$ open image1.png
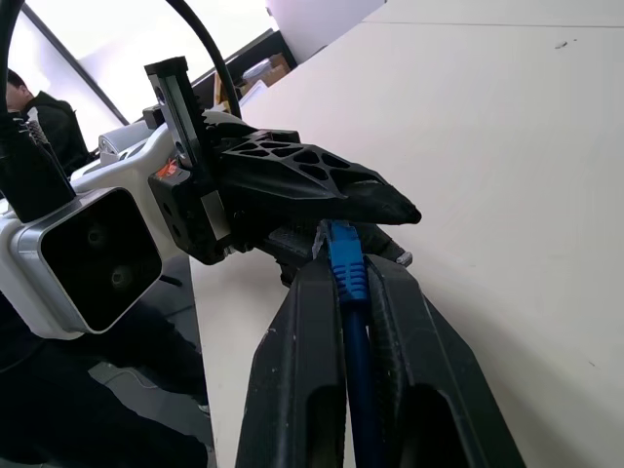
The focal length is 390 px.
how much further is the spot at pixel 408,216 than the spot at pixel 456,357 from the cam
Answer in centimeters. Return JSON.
{"value_cm": 3.8}

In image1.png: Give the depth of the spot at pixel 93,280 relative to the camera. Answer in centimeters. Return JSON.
{"value_cm": 13.7}

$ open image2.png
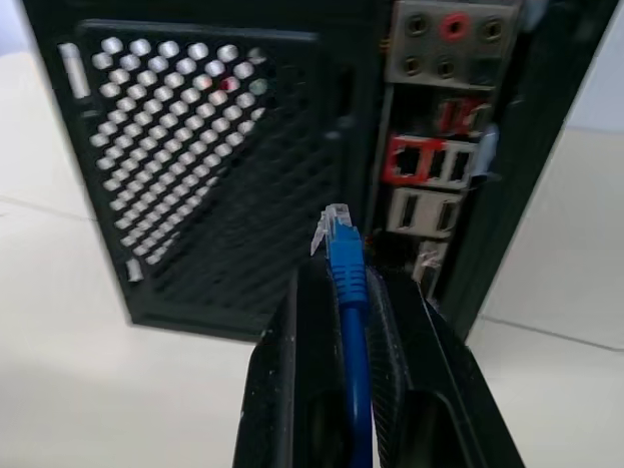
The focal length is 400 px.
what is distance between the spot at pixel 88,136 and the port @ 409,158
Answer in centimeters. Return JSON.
{"value_cm": 13.1}

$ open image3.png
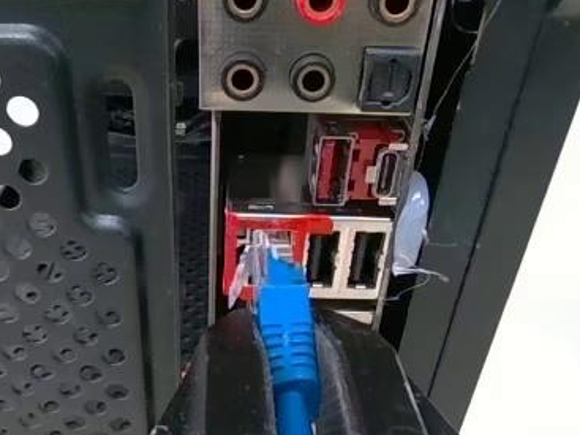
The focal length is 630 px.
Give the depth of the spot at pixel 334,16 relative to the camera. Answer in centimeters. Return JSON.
{"value_cm": 10.4}

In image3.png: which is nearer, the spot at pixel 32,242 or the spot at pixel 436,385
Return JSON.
{"value": "spot at pixel 32,242"}

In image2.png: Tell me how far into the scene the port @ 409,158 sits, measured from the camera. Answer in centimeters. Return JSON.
{"value_cm": 15.4}

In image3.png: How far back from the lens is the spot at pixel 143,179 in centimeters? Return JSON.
{"value_cm": 11.2}

